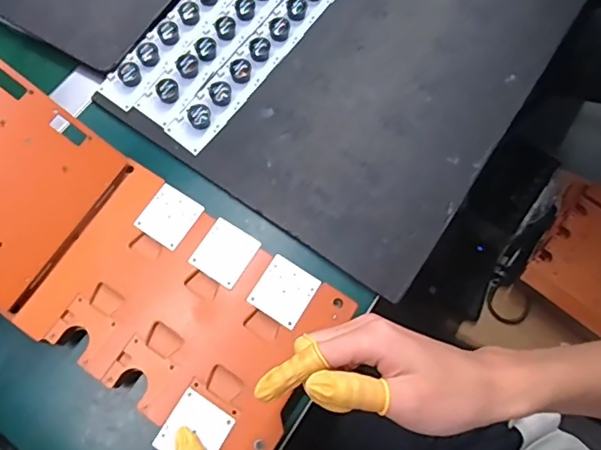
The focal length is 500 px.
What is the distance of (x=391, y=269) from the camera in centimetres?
45.7

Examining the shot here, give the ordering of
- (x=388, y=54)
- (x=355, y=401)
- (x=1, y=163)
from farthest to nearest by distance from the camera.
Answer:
1. (x=388, y=54)
2. (x=1, y=163)
3. (x=355, y=401)

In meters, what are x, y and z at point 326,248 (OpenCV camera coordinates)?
(0.022, 0.021, 0.463)

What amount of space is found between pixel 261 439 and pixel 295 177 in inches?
9.16

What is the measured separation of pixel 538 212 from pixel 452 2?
619 mm

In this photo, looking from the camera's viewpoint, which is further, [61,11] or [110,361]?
[61,11]

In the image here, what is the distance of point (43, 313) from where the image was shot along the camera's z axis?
40.2cm

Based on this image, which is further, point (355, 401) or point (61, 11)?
point (61, 11)

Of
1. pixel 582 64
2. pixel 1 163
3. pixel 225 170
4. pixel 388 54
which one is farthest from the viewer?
pixel 582 64

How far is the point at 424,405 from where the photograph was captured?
316 mm

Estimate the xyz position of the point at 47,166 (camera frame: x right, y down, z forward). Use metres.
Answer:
(-0.214, -0.049, 0.407)

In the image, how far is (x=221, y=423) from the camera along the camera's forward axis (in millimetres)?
388

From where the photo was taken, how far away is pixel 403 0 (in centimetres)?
56.3

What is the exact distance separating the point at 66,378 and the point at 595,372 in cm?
40.2

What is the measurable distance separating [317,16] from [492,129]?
218 mm

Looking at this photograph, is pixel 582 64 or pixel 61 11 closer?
pixel 61 11

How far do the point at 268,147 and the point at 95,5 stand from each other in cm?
25.8

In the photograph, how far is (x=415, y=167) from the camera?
0.50 m

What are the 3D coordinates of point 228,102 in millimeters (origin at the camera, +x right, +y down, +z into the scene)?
(-74, -125, 503)

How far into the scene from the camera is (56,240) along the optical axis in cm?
40.9

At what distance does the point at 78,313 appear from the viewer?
1.333 ft

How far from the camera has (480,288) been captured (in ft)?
3.38

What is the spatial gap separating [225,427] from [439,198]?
27.9 centimetres
